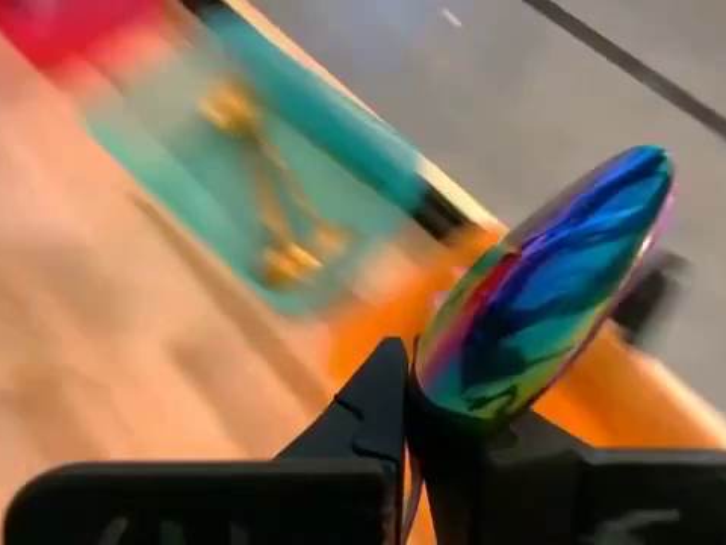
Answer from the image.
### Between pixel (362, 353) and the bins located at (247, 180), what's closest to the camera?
Pixel (362, 353) sits closer.

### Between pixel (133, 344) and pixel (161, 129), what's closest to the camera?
Pixel (133, 344) sits closer.

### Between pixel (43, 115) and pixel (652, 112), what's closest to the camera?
Pixel (43, 115) sits closer.

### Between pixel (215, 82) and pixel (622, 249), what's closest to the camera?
Pixel (622, 249) sits closer.

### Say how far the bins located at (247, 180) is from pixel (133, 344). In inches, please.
5.4in or so.

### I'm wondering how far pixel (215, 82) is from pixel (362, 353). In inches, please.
Straight line: 10.2in.

